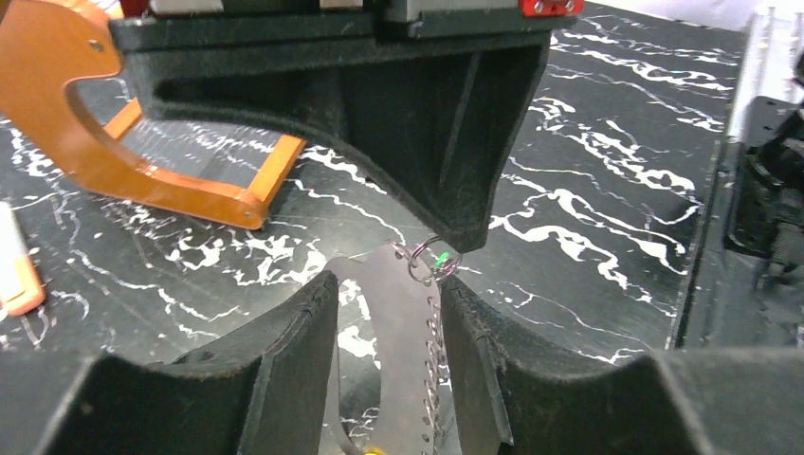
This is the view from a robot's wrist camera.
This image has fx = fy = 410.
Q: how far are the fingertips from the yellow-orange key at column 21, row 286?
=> 300 mm
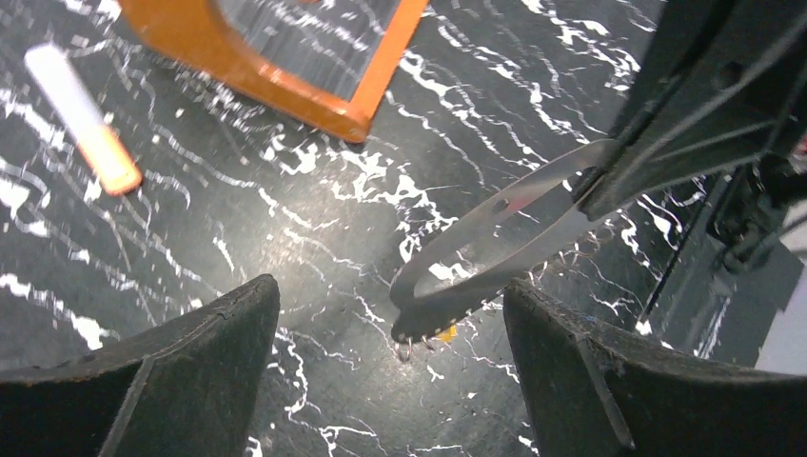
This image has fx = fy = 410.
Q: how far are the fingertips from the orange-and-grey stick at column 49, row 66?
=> 311 mm
